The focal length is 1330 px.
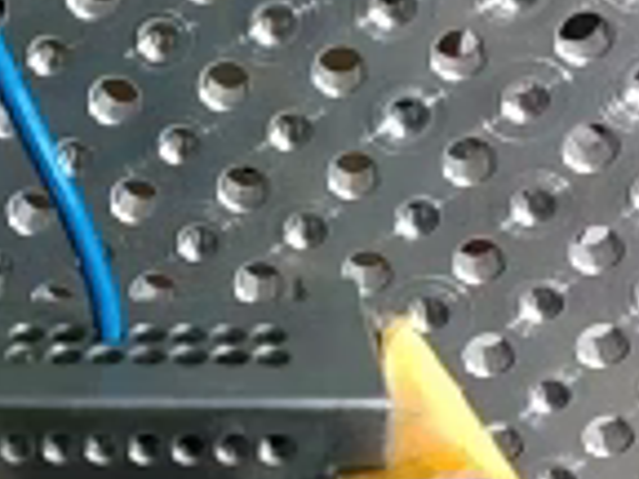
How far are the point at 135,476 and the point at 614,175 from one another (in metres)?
0.152

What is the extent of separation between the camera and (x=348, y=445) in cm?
10.9

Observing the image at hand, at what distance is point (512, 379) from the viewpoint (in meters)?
0.262

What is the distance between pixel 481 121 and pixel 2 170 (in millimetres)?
86

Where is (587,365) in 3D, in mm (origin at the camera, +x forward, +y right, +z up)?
(260, 49, -23)

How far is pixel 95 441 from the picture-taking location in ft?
0.351

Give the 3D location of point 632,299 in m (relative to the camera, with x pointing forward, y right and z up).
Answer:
(0.254, 0.056, -0.011)

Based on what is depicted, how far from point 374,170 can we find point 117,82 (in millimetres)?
49

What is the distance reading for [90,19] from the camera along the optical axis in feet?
0.748

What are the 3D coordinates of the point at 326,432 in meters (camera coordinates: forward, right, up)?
(0.109, 0.000, -0.015)

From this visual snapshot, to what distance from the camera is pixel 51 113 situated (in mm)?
236

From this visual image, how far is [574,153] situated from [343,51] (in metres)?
0.044

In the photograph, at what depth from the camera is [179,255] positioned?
24.9cm

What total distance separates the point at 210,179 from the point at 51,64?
3.6cm

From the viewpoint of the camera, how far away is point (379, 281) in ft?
0.833

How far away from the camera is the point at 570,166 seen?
24.1 centimetres

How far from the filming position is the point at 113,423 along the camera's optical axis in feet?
0.351
